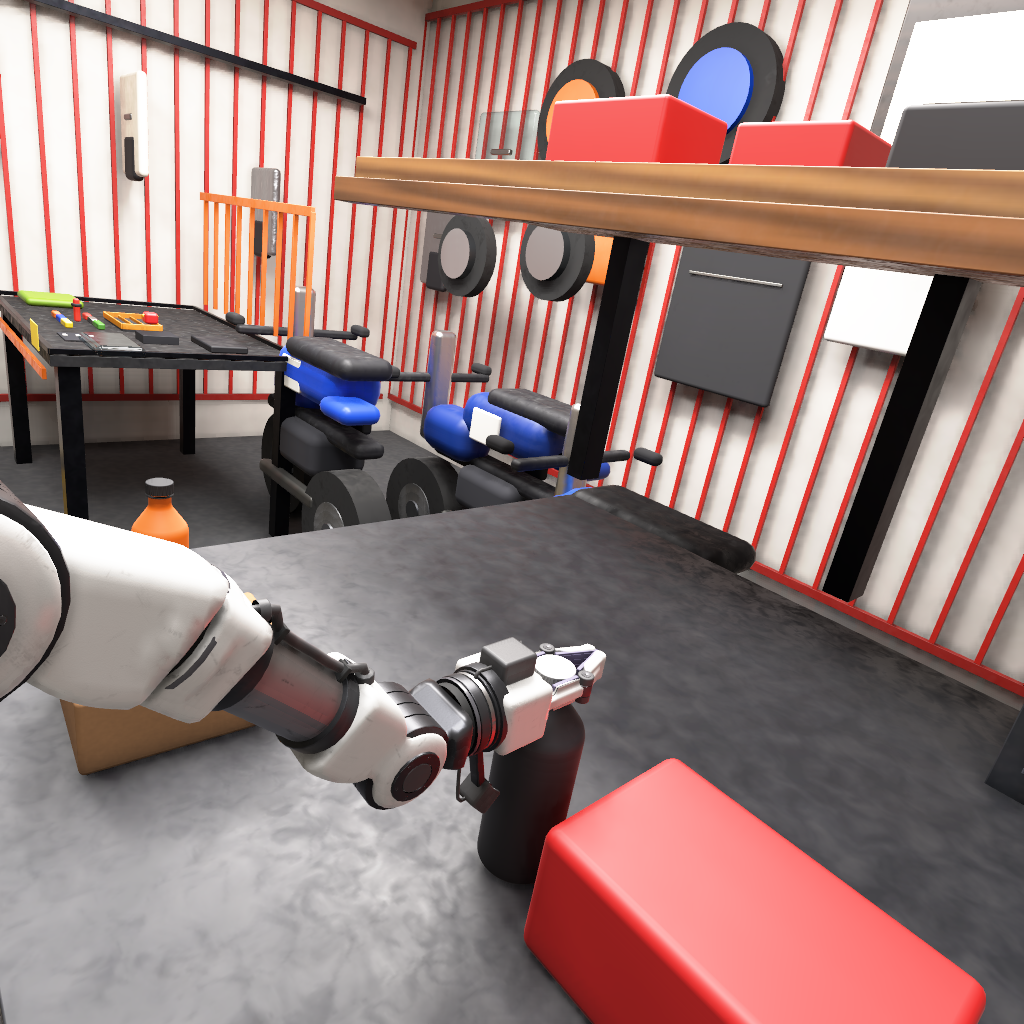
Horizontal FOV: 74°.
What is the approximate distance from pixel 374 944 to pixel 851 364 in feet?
9.19

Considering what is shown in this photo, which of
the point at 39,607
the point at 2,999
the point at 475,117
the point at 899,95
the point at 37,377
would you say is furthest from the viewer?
the point at 475,117

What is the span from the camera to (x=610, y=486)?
1911mm

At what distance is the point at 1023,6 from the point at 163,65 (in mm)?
3876

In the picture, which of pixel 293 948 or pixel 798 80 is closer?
pixel 293 948

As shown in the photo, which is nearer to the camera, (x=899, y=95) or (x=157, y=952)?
(x=157, y=952)

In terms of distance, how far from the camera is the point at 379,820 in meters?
0.69

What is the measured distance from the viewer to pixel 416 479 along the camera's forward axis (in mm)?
3177

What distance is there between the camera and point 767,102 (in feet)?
9.24

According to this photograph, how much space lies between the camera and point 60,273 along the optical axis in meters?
3.68

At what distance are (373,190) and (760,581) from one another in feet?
8.20

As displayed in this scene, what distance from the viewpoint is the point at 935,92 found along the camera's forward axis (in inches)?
71.11

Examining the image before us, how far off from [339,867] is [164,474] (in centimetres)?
367.2

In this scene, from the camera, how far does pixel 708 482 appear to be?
3.29m

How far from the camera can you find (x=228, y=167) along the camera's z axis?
13.214 feet

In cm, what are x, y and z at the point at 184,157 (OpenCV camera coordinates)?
(-185.9, -201.2, 386.5)

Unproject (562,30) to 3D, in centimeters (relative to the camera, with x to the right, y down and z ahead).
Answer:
(27.4, -260.9, 368.9)

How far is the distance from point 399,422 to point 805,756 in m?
4.71

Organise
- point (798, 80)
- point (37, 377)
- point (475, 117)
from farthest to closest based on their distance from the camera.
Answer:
1. point (475, 117)
2. point (37, 377)
3. point (798, 80)

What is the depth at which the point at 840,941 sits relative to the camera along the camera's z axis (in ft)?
1.61

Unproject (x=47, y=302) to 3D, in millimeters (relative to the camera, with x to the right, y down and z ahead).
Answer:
(-2222, -1002, 3257)

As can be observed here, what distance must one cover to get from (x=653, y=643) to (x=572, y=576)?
244 millimetres

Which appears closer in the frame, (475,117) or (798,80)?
(798,80)
